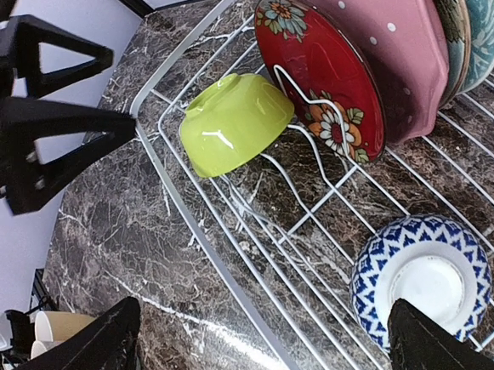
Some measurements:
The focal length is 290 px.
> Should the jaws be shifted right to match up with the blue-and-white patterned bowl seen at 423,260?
yes
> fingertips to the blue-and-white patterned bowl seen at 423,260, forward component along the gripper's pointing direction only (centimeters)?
Approx. 5.5 centimeters.
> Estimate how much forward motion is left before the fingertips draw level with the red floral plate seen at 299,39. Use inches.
That'd be 7.1 inches.
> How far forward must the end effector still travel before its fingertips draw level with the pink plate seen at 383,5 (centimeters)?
Estimated 11.9 centimeters.
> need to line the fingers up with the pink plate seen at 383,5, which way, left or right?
Pretty sure it's right.
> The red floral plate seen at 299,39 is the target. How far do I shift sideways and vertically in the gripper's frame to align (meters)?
The gripper should go 0.027 meters right and 0.090 meters up.
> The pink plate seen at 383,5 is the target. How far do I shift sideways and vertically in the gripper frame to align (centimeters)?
The sideways and vertical offset from the gripper's axis to the pink plate seen at 383,5 is 7.3 centimeters right and 11.6 centimeters up.
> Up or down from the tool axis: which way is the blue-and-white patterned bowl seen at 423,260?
It's down.
